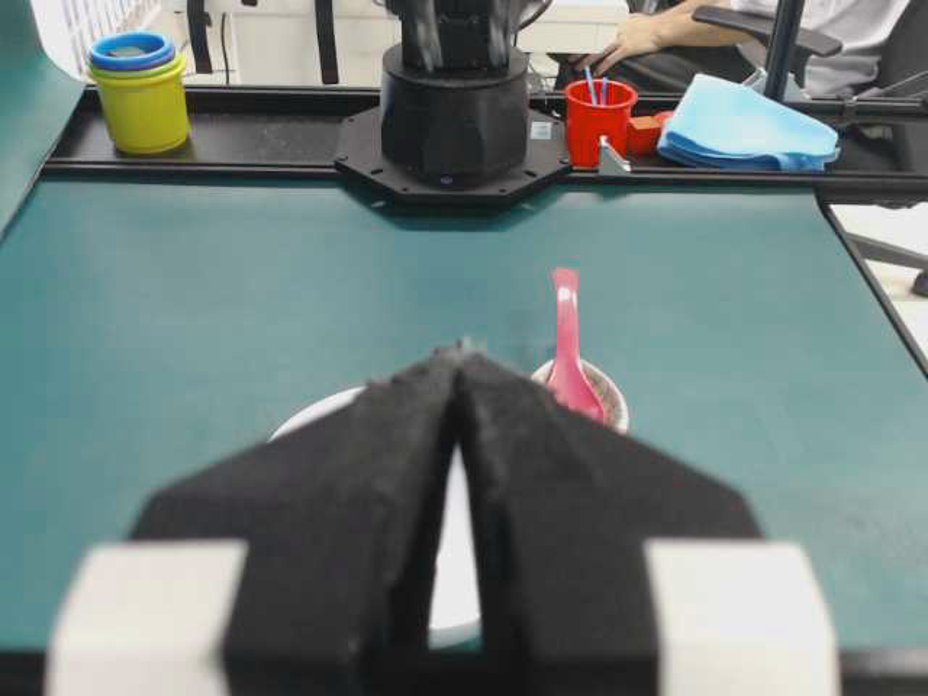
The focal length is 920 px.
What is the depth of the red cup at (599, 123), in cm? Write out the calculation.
True span ≈ 5.6 cm
Edge pixels: (566, 123), (627, 123)
Span in the image = 627 - 566 = 61 px
Depth = focal length · true span / span in the image = 920 · 5.6 / 61 = 84.5 cm
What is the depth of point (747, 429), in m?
0.557
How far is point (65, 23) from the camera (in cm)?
88.5
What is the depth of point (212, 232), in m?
0.741
